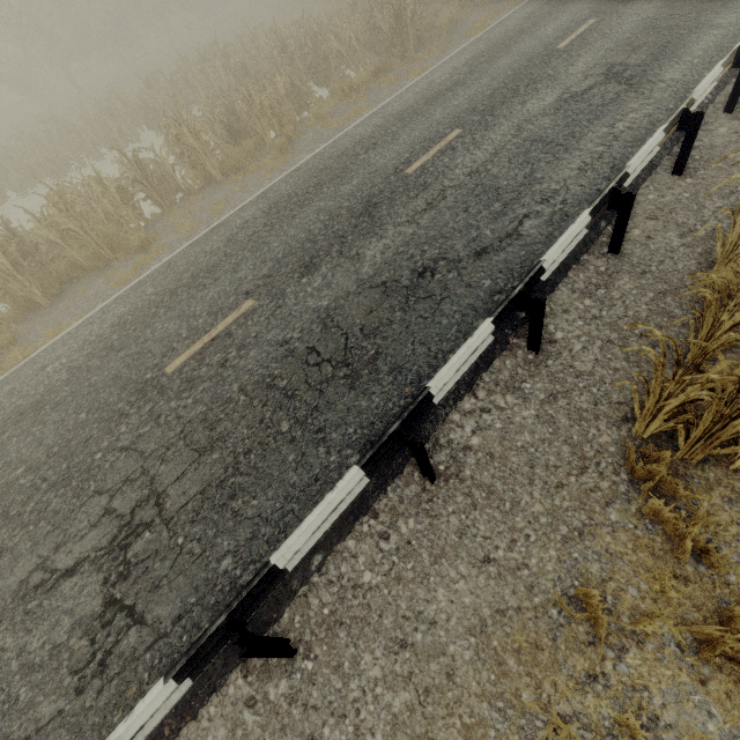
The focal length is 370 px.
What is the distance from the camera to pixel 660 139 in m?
4.98

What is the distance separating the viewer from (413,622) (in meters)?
3.22

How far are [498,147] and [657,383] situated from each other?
598cm

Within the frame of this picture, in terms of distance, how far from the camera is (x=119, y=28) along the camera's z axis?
2692 cm

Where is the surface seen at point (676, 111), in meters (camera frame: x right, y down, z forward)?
(4.19, -3.53, 5.05)

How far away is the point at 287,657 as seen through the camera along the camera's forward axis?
10.5 feet

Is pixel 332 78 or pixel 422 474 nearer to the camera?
pixel 422 474

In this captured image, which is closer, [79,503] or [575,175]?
[79,503]

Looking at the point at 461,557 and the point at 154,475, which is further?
the point at 154,475

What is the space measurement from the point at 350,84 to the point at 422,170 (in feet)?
24.6

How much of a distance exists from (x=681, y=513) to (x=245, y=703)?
4078mm

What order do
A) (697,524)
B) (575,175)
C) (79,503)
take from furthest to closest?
1. (575,175)
2. (79,503)
3. (697,524)

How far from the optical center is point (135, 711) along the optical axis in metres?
2.55

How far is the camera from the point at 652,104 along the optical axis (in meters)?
6.70

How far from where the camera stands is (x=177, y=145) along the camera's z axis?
11.0m

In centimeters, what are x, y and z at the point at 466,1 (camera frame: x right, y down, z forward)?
(386, -1474, 1480)

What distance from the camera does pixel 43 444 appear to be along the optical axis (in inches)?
217

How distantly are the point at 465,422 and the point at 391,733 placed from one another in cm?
273

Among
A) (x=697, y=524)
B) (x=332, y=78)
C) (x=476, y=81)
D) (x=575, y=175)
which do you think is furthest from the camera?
(x=332, y=78)

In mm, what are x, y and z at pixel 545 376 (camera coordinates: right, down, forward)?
(2025, 74, 4277)

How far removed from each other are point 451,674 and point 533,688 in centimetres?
60

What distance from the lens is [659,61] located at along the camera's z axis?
750 centimetres
